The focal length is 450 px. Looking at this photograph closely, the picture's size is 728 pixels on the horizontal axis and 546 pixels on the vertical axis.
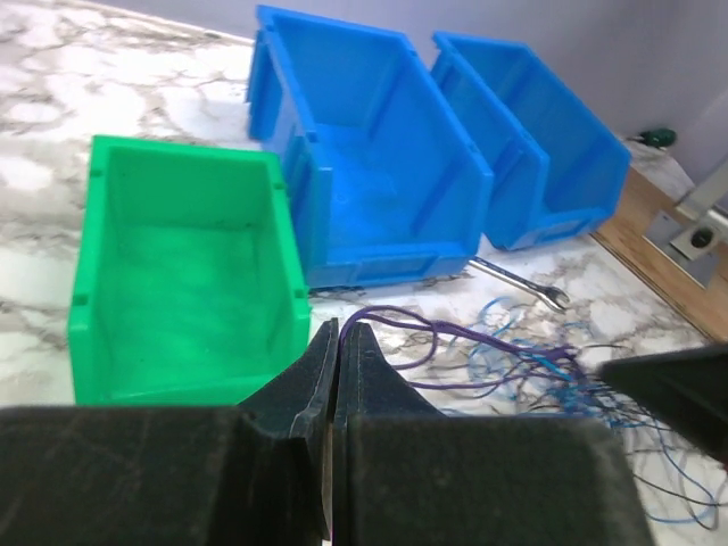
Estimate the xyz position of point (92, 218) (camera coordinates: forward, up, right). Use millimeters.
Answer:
(248, 33, -154)

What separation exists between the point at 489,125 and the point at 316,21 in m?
0.190

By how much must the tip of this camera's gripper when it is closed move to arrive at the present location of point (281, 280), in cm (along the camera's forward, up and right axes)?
(13.3, 1.7, -4.8)

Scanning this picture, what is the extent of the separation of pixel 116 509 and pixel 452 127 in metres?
0.389

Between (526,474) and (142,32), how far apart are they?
594mm

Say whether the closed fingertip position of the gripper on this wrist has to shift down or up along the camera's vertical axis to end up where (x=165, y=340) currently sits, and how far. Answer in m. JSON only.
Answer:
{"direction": "down", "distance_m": 0.023}

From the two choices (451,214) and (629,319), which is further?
(629,319)

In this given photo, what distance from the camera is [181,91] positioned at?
17.76 inches

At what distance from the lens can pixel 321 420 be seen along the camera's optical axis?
72 millimetres

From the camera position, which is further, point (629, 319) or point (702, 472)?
point (629, 319)

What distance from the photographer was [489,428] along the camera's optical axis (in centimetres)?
3.2

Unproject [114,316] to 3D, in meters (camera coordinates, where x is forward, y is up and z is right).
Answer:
(0.287, -0.025, -0.164)

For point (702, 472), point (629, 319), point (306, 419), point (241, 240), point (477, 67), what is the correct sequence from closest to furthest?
point (306, 419)
point (241, 240)
point (702, 472)
point (629, 319)
point (477, 67)

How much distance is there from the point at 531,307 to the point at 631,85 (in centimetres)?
50.9

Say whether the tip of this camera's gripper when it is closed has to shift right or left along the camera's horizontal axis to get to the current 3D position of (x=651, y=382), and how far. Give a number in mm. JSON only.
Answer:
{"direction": "right", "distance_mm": 189}

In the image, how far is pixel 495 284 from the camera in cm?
44.8

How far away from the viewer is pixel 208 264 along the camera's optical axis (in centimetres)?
34.4

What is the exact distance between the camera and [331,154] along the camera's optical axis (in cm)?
46.9

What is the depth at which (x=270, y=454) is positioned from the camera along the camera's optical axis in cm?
4.3

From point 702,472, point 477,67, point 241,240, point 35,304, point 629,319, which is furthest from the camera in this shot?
point 477,67

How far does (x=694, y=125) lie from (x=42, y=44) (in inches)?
38.63

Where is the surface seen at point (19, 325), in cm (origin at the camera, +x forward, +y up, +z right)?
(27.5, -3.0, -21.7)

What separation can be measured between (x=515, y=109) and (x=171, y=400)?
52.8 cm

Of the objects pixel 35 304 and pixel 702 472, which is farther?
pixel 702 472

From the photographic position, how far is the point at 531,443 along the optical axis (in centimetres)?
3.1

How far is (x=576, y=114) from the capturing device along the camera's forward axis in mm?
507

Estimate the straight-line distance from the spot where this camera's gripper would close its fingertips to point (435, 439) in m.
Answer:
0.118
